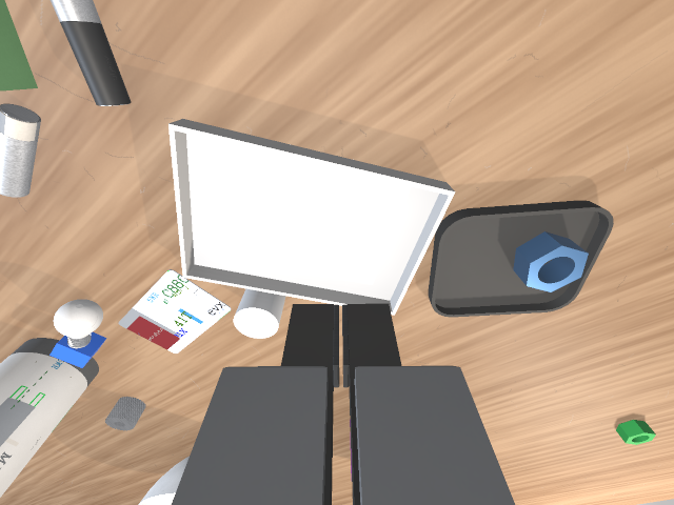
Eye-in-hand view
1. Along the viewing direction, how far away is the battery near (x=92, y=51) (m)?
0.120
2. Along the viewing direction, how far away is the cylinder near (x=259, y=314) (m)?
0.184
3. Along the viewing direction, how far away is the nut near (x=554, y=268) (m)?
0.185
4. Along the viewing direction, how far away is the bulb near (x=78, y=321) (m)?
0.200
